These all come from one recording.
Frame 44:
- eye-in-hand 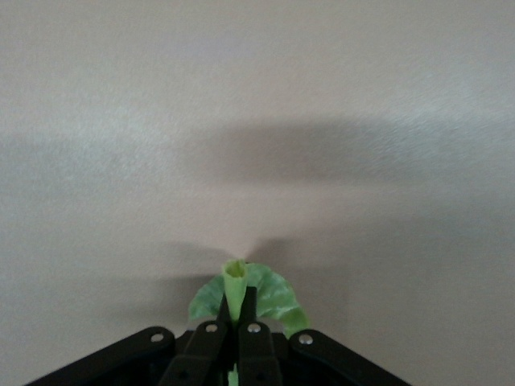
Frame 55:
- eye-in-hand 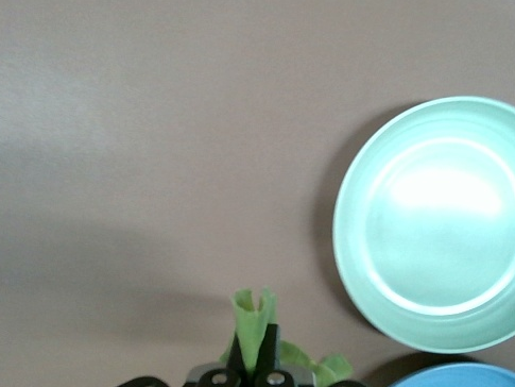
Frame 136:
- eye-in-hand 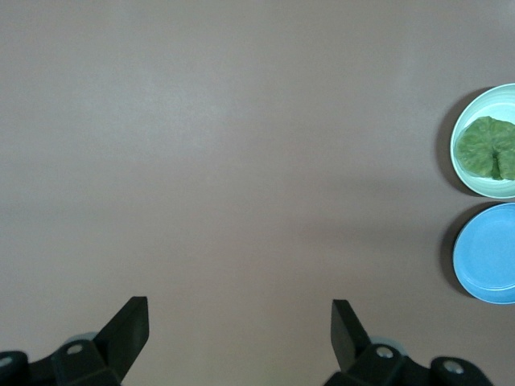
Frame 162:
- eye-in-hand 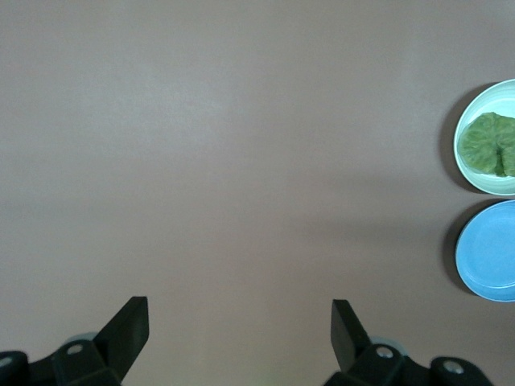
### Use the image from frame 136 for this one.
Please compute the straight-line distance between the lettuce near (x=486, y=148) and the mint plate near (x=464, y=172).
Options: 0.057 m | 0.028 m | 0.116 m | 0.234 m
0.057 m

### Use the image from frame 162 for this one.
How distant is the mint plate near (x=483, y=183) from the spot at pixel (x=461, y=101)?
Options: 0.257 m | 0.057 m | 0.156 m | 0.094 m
0.156 m

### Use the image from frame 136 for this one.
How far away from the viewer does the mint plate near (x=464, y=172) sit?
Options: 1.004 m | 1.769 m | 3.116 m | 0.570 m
0.570 m

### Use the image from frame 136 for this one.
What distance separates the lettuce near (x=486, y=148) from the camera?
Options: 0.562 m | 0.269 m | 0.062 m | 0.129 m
0.562 m

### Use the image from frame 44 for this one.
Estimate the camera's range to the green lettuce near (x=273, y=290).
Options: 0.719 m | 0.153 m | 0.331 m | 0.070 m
0.153 m

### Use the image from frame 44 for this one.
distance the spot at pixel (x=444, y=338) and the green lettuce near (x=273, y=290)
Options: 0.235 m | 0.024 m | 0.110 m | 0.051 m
0.110 m

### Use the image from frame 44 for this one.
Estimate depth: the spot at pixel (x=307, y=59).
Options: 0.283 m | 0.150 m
0.150 m

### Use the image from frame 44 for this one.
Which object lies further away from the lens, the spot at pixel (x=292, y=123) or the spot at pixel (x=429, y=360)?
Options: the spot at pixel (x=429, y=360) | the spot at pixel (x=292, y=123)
the spot at pixel (x=429, y=360)

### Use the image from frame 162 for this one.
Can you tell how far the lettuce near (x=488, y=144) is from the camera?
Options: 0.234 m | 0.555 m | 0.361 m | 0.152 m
0.555 m

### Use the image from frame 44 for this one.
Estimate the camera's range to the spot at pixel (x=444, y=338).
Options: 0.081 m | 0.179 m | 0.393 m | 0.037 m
0.179 m

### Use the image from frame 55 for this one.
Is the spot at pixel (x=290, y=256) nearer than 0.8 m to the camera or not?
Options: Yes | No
Yes

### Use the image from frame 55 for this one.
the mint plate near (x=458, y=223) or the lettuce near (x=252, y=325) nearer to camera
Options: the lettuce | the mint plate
the lettuce

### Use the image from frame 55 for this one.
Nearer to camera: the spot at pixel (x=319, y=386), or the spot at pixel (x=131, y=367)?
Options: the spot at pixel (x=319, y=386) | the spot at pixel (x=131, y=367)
the spot at pixel (x=319, y=386)

